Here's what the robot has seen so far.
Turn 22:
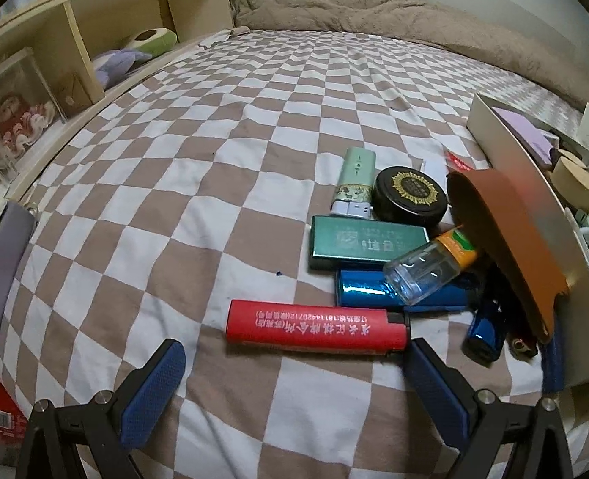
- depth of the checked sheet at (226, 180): 17.2 centimeters
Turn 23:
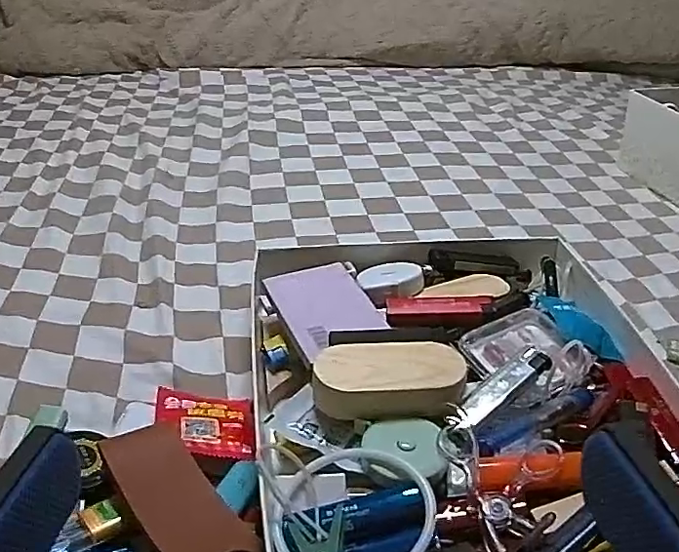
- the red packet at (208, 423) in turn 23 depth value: 36.2 centimeters
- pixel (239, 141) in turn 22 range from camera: 20.5 centimeters
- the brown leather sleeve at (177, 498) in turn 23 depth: 28.5 centimeters
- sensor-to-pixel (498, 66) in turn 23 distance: 112.4 centimeters
